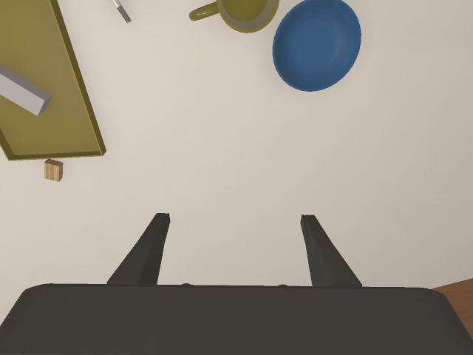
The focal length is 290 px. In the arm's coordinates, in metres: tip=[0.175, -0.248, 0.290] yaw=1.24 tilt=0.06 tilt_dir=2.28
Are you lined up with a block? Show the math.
Block: at (23, 92)
Where the gripper would land: (230, 71)
Offset right in the picture ≈ -0.290 m
Offset up in the picture ≈ -0.024 m
Picture right, in the arm's axes = (cos(yaw), sin(yaw)) = (cos(1.24), sin(1.24)) = (0.325, 0.946)
Picture up, in the arm's axes = (-sin(yaw), cos(yaw)) = (-0.946, 0.325)
Move = offset right × picture right + offset up × picture up = -0.290 × (0.325, 0.946) + (-0.024) × (-0.946, 0.325) = (-0.072, -0.282) m
Goal = tip + move = (0.175, -0.248) + (-0.072, -0.282) = (0.103, -0.530) m
Distance to move = √((-0.072)² + (-0.282)²) = 0.291 m
Lined up (within 0.02 m)? 0.291 ≥ 0.02, so no
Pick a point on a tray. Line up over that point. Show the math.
Tray: at (54, 72)
Where the gripper would land: (230, 71)
Offset right in the picture ≈ -0.251 m
Offset up in the picture ≈ -0.004 m
Picture right, in the arm's axes = (cos(yaw), sin(yaw)) = (cos(1.24), sin(1.24)) = (0.325, 0.946)
Picture up, in the arm's axes = (-sin(yaw), cos(yaw)) = (-0.946, 0.325)
Move = offset right × picture right + offset up × picture up = -0.251 × (0.325, 0.946) + (-0.004) × (-0.946, 0.325) = (-0.078, -0.239) m
Goal = tip + move = (0.175, -0.248) + (-0.078, -0.239) = (0.097, -0.487) m
Distance to move = √((-0.078)² + (-0.239)²) = 0.251 m
Lined up to begin with (within 0.02 m)? 0.251 ≥ 0.02, so no
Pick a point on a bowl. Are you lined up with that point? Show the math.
Bowl: at (316, 44)
Where the gripper would land: (230, 71)
Offset right in the picture ≈ 0.118 m
Offset up in the picture ≈ 0.037 m
Picture right, in the arm's axes = (cos(yaw), sin(yaw)) = (cos(1.24), sin(1.24)) = (0.325, 0.946)
Picture up, in the arm's axes = (-sin(yaw), cos(yaw)) = (-0.946, 0.325)
Move = offset right × picture right + offset up × picture up = 0.118 × (0.325, 0.946) + 0.037 × (-0.946, 0.325) = (0.003, 0.124) m
Goal = tip + move = (0.175, -0.248) + (0.003, 0.124) = (0.178, -0.124) m
Distance to move = √(0.003² + 0.124²) = 0.124 m
Lined up (within 0.02 m)? 0.124 ≥ 0.02, so no
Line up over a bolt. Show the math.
Bolt: at (121, 10)
Where the gripper would land: (230, 71)
Offset right in the picture ≈ -0.138 m
Offset up in the picture ≈ 0.075 m
Picture right, in the arm's axes = (cos(yaw), sin(yaw)) = (cos(1.24), sin(1.24)) = (0.325, 0.946)
Picture up, in the arm's axes = (-sin(yaw), cos(yaw)) = (-0.946, 0.325)
Move = offset right × picture right + offset up × picture up = -0.138 × (0.325, 0.946) + 0.075 × (-0.946, 0.325) = (-0.116, -0.106) m
Goal = tip + move = (0.175, -0.248) + (-0.116, -0.106) = (0.059, -0.354) m
Distance to move = √((-0.116)² + (-0.106)²) = 0.157 m
Lined up to begin with (within 0.02 m)? 0.157 ≥ 0.02, so no
